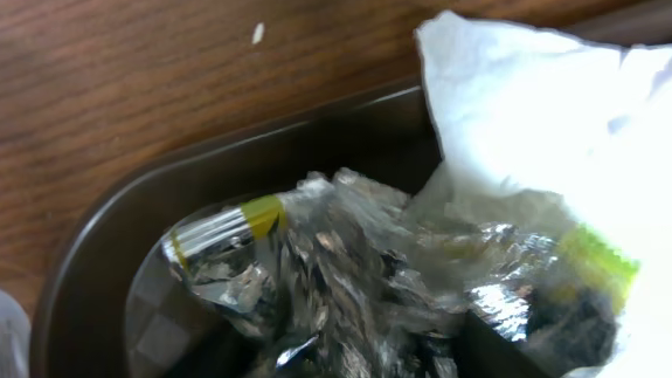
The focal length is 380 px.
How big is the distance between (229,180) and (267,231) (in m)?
0.041

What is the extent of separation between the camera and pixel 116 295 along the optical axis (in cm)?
10.9

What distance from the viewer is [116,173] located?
0.119 meters

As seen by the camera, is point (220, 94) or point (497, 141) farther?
point (220, 94)

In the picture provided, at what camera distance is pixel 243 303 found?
0.072 meters

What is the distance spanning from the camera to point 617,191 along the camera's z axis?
80 millimetres

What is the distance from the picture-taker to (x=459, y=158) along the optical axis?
0.082 m

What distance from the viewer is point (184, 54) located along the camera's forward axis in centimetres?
12.2

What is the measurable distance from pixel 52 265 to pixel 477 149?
0.121 metres

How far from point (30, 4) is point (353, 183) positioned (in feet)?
0.437

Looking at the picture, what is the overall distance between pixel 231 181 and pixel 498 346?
0.079 m

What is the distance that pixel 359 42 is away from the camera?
114 millimetres

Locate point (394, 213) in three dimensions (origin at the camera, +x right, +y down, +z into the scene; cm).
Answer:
(1.2, 0.5, 7.9)

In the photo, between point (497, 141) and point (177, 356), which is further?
point (177, 356)

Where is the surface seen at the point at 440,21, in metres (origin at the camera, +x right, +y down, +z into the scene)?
(0.026, -0.042, 0.094)

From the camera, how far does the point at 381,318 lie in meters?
0.072

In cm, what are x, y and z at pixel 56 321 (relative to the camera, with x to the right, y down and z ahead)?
(-7.5, 3.6, 10.5)

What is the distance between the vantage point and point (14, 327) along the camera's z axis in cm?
10.4

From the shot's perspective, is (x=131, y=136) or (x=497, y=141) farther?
(x=131, y=136)

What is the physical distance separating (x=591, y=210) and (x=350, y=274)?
56mm
